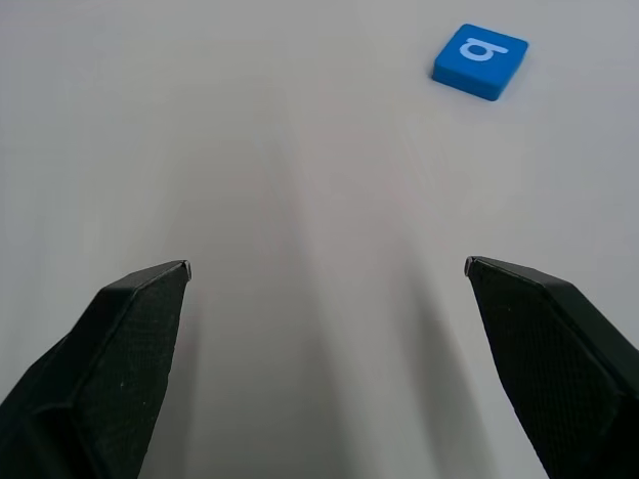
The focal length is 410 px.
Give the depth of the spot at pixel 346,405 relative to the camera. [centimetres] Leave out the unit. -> 12.1
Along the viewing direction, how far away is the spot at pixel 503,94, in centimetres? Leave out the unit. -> 18.4
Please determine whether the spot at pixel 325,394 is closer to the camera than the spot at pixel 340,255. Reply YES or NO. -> YES.
